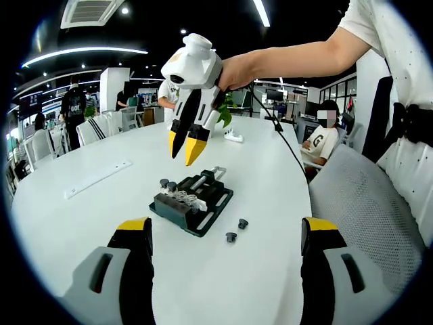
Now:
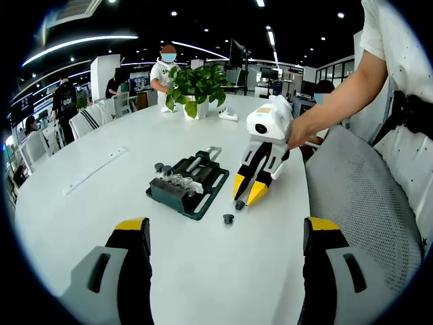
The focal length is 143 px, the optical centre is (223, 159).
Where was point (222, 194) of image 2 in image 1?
[225, 213]
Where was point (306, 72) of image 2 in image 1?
[311, 93]
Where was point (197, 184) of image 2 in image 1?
[201, 202]
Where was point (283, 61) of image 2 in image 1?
[288, 82]
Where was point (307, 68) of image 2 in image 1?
[311, 88]
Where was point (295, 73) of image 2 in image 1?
[299, 94]
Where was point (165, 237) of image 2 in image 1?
[166, 252]
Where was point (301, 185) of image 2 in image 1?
[304, 205]
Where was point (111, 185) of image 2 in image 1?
[115, 196]
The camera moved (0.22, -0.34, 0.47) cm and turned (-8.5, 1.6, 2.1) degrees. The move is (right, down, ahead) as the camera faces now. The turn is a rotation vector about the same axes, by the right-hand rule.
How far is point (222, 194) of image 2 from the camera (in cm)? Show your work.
Same point in image 1: (225, 213)
Lens distortion: small
Corrected for the turn = (225, 213) rotated by (8.5, -1.6, -2.1) degrees = (223, 190)
Shift in y = 190 - 194 = -4 px, too small to triangulate
Estimated depth ≈ 28.9 cm
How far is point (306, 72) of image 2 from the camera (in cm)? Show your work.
Same point in image 1: (311, 93)
Lens distortion: too large to triangulate
Estimated depth ≈ 449.5 cm
